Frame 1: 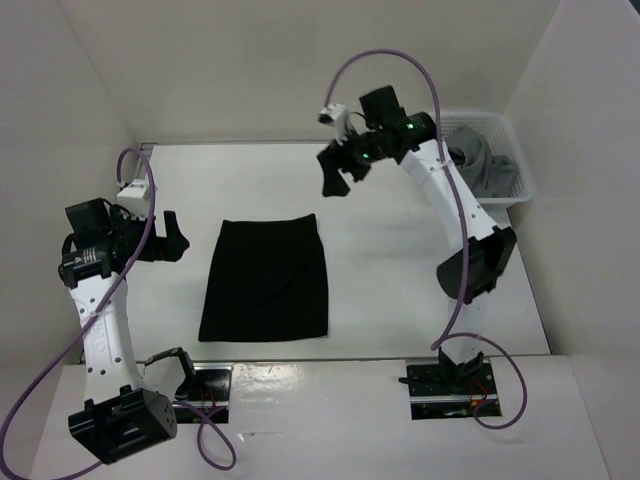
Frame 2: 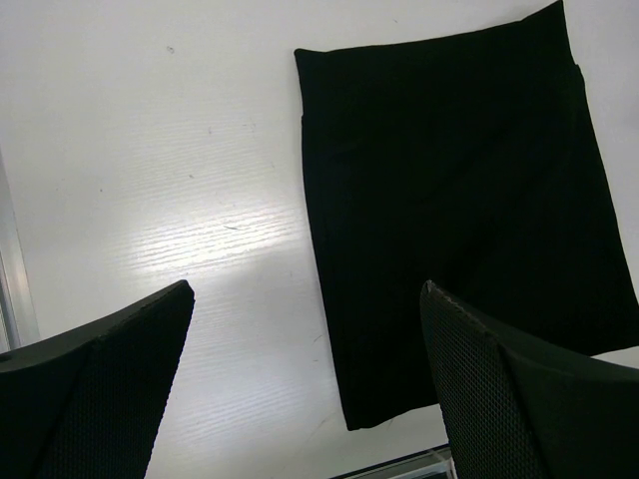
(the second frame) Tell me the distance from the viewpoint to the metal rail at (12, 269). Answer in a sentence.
The metal rail at (12, 269) appears at a camera distance of 32.7 cm.
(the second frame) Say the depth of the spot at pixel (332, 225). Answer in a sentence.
The spot at pixel (332, 225) sits 36.3 cm from the camera.
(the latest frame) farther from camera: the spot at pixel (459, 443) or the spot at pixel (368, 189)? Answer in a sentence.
Comparing the spot at pixel (459, 443) with the spot at pixel (368, 189), the object at greater depth is the spot at pixel (368, 189).
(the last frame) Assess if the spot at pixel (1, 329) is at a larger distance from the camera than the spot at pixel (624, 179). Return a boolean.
false
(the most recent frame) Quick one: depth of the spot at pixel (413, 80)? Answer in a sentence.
The scene depth at the spot at pixel (413, 80) is 37.6 cm.
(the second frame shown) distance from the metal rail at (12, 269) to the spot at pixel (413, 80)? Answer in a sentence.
distance from the metal rail at (12, 269) to the spot at pixel (413, 80) is roughly 39.6 cm
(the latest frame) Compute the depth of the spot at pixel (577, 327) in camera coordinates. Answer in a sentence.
Relative to the camera, the spot at pixel (577, 327) sits at a depth of 39.3 cm.
